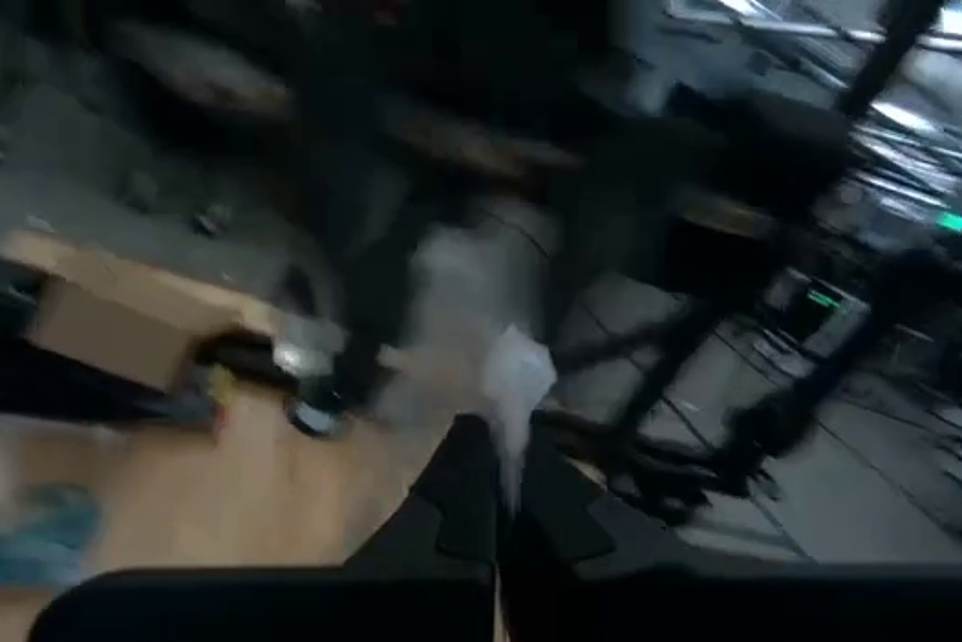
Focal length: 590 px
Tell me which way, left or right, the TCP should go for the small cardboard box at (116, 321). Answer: I'm going with left.
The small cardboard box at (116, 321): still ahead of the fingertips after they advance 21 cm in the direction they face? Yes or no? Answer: Yes.
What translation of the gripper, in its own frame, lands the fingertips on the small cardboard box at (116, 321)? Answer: It's 24.9 cm to the left, 8.5 cm down and 31.9 cm forward in the gripper's frame.
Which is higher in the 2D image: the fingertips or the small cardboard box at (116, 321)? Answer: In the 2D image, the small cardboard box at (116, 321) appears higher than the fingertips.
